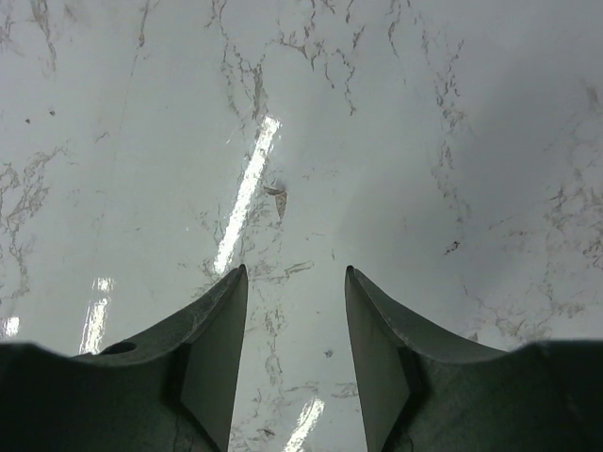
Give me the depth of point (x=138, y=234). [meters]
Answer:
About 0.242 meters from the camera.
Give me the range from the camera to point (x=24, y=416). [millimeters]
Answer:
That's 35 millimeters.
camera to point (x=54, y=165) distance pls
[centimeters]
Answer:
Approximately 24.8 centimeters.
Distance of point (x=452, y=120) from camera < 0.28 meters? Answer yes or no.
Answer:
Yes.
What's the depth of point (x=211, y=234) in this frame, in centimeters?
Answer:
Somewhere near 22.6 centimeters.
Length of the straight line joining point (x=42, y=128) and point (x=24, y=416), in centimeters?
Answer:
Looks like 26.7 centimeters.
